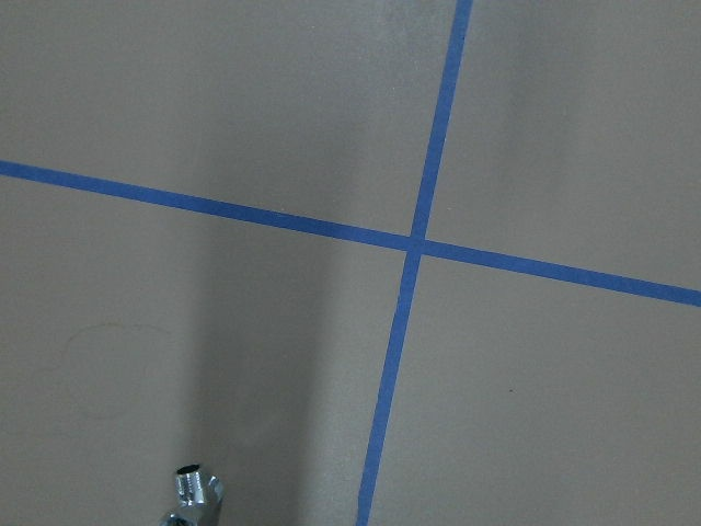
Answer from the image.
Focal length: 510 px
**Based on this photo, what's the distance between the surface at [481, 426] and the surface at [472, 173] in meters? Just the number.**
0.172

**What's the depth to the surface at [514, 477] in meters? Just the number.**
0.346

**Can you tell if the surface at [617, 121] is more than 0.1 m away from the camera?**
yes

